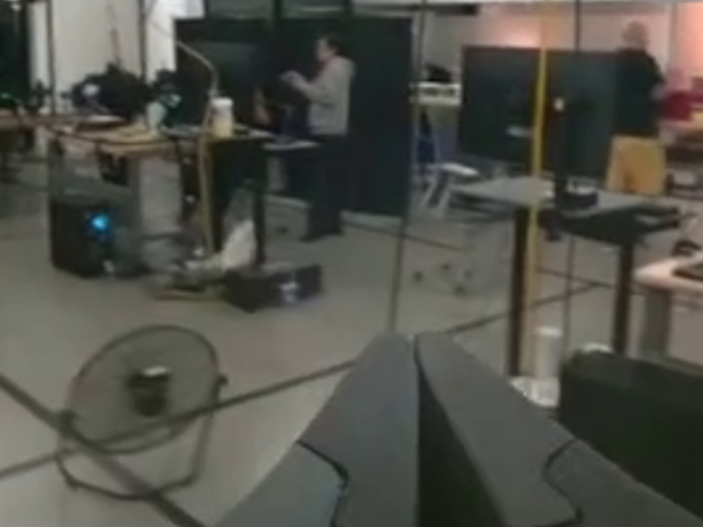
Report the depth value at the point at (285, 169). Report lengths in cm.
Approximately 559.4 centimetres.
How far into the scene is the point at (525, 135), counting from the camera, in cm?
Approximately 302.0 centimetres.
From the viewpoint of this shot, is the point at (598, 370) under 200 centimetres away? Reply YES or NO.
NO.
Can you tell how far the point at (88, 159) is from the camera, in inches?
Approximately 226.8 inches.
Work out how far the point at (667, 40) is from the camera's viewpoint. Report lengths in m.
Approximately 4.742 metres.
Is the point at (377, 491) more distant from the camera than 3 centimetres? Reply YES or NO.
YES.
